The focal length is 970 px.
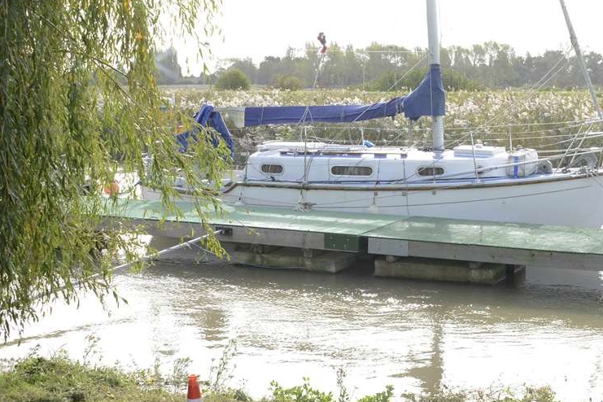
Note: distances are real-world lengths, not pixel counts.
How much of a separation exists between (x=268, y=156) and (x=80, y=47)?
1428 cm

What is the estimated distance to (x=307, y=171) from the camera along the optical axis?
68.7ft

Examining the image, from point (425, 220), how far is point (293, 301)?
4.22 meters

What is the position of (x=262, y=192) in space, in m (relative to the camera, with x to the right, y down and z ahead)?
(-0.82, -0.19, 21.37)

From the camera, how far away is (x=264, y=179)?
21.4m

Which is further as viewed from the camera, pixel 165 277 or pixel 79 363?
pixel 165 277

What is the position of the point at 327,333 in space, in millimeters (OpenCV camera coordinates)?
(353, 1737, 12843)

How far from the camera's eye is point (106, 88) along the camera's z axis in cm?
750

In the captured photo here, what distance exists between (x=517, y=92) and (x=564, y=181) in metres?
20.6

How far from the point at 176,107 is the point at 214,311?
269 inches

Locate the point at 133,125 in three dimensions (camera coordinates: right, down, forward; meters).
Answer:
(-1.27, -0.58, 7.71)

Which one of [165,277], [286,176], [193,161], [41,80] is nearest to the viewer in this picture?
[41,80]

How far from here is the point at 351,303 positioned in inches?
591

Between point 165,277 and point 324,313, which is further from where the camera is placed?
point 165,277

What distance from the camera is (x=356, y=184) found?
20239 mm

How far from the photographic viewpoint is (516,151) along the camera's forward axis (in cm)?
2018

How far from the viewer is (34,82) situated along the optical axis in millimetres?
6462

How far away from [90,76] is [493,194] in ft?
42.1

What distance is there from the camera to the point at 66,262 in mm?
7452

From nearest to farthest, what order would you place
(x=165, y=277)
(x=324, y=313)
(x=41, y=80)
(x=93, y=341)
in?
(x=41, y=80) < (x=93, y=341) < (x=324, y=313) < (x=165, y=277)

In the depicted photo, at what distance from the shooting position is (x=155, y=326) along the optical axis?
44.2ft

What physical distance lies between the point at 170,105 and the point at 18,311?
1990 millimetres

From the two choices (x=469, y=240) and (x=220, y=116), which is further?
(x=220, y=116)
